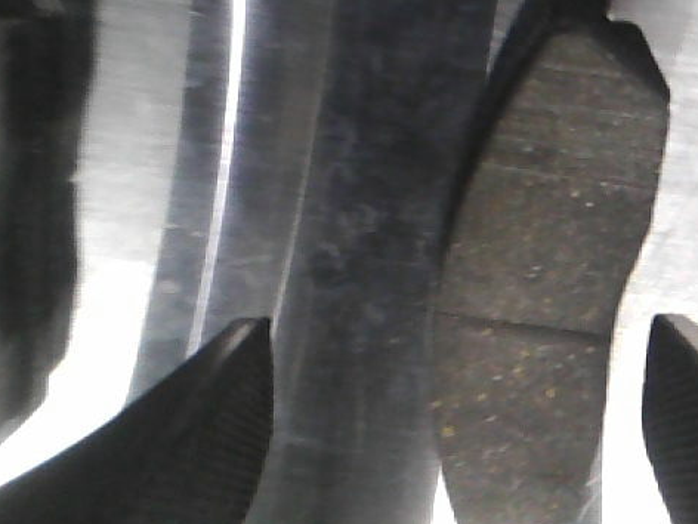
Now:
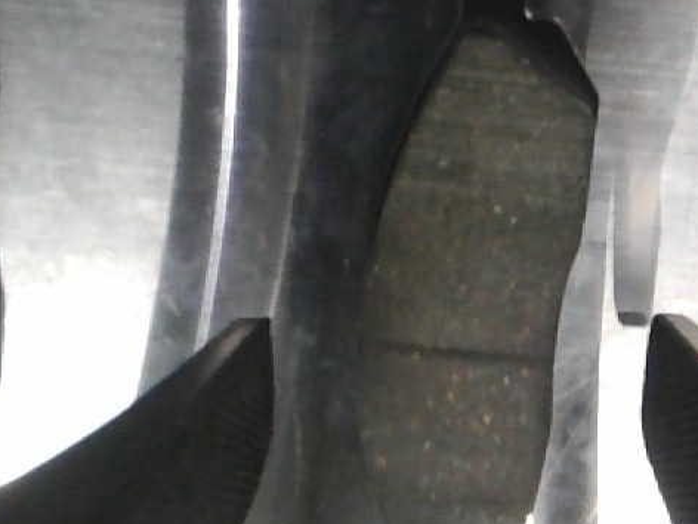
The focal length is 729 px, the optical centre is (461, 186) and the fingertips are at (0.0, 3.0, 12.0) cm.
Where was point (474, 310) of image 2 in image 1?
[546, 288]
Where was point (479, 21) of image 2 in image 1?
[566, 20]
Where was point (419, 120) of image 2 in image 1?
[507, 108]
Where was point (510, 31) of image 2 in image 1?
[595, 30]
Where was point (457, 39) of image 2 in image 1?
[545, 35]
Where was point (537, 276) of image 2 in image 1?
[608, 257]
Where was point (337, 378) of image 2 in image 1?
[403, 355]
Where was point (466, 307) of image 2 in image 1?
[539, 285]
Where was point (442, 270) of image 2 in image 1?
[519, 249]
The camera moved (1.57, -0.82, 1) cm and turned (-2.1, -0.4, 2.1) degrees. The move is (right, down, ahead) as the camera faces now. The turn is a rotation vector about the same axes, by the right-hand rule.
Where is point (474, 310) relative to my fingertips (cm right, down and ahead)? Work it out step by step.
Same point in image 1: (546, 288)
Lens distortion: small
Without the rotation = (546, 288) rotated by (2.1, 0.4, -2.1) degrees = (554, 258)
Parallax in x = 554 - 474 = 80 px
Pixels from centre = 554 - 461 = 93 px
Depth = (focal length * move right - pixels from centre * move ahead) / parallax = (729 * 1.57 - 93 * 1) / 80 = (1144.53 - 93) / 80 = 1051.53 / 80 = 13.1 cm
Right of the camera = (x - centre x) * depth / focal length = (474 - 461) * 13.1 / 729 = 0.2 cm
Down from the camera = (y - centre y) * depth / focal length = (310 - 186) * 13.1 / 729 = 2.2 cm
Offset = (right, down, depth) - fingertips = (0.2, 2.2, 13.1) - (0.0, 3.0, 12.0) = (0.2, -0.8, 1.1) cm
Would closing now pinch that exact spot? maybe
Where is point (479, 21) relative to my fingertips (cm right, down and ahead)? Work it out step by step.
Same point in image 1: (566, 20)
Lens distortion: small
Without the rotation = (566, 20) rotated by (2.1, 0.4, -2.1) degrees = (565, -12)
Parallax in x = 565 - 479 = 86 px
Pixels from centre = 565 - 461 = 104 px
Depth = (focal length * move right - pixels from centre * move ahead) / parallax = (729 * 1.57 - 104 * 1) / 86 = (1144.53 - 104) / 86 = 1040.53 / 86 = 12.1 cm
Right of the camera = (x - centre x) * depth / focal length = (479 - 461) * 12.1 / 729 = 0.3 cm
Down from the camera = (y - centre y) * depth / focal length = (21 - 186) * 12.1 / 729 = -2.7 cm
Offset = (right, down, depth) - fingertips = (0.3, -2.7, 12.1) - (0.0, 3.0, 12.0) = (0.3, -5.7, 0.1) cm
Would closing now pinch that exact spot? no
